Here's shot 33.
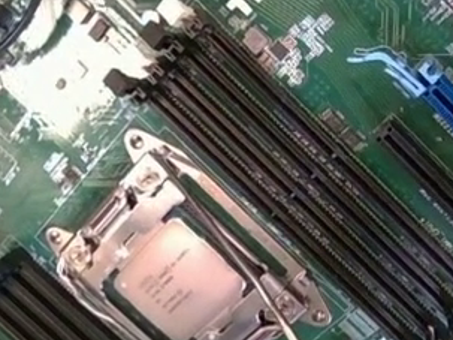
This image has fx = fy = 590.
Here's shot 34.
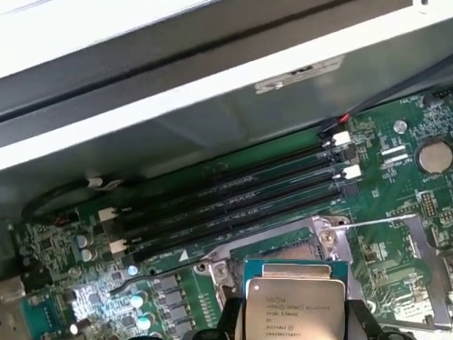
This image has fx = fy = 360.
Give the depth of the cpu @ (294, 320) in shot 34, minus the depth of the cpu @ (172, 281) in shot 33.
-85 mm.
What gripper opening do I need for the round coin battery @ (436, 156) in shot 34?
22 mm.
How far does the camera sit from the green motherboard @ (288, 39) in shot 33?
193 mm.
